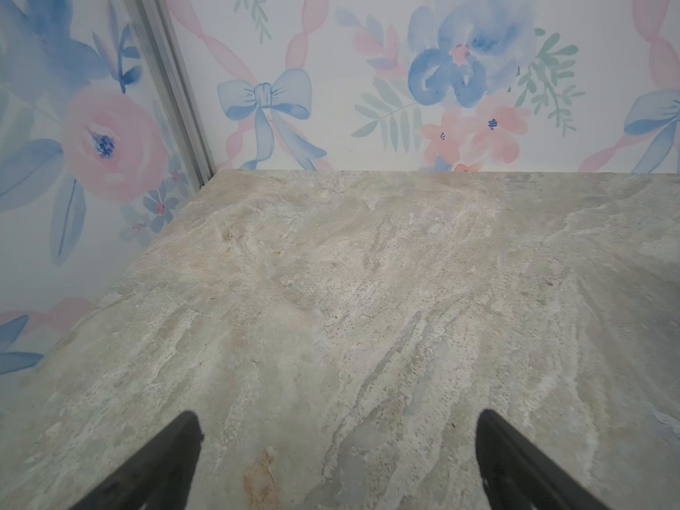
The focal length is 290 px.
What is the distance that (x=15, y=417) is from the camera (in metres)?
0.189

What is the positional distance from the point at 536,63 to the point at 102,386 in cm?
54.8

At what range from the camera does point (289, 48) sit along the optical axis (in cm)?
38.9

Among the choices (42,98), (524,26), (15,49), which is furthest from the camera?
(524,26)

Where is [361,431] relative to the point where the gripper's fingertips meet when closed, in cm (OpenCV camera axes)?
(1.4, 4.9, 8.0)

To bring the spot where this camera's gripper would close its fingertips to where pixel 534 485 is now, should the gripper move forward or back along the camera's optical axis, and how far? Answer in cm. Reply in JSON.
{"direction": "back", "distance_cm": 2.7}

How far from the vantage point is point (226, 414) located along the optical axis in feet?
0.603

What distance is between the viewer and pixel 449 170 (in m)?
0.431

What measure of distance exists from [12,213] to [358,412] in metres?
0.330

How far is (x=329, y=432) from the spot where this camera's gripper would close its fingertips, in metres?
0.094

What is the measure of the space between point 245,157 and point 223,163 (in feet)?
0.132

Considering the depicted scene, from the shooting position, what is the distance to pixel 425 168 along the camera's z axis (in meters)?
0.443

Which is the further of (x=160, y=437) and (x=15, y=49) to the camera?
(x=15, y=49)

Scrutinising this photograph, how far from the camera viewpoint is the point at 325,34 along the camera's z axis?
37.6cm

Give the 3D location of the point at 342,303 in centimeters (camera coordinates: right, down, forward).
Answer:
(0.2, 4.0, 25.0)

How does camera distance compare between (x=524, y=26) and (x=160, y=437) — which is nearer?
(x=160, y=437)

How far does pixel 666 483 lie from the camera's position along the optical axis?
148mm

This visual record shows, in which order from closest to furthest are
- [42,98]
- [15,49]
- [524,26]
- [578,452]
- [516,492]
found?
[516,492], [578,452], [15,49], [42,98], [524,26]

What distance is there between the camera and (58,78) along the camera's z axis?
281 millimetres

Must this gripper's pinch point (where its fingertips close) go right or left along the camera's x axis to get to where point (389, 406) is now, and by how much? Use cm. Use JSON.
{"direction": "right", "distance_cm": 3.3}

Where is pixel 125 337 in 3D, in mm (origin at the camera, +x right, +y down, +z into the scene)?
(-177, 63, 233)

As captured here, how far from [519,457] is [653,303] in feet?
0.887

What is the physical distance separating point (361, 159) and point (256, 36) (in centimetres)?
20.9

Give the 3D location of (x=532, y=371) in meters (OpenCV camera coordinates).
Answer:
(0.133, 0.075, 0.196)

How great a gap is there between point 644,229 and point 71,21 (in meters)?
0.628

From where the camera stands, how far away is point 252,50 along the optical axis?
39.4cm

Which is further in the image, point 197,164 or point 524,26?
point 197,164
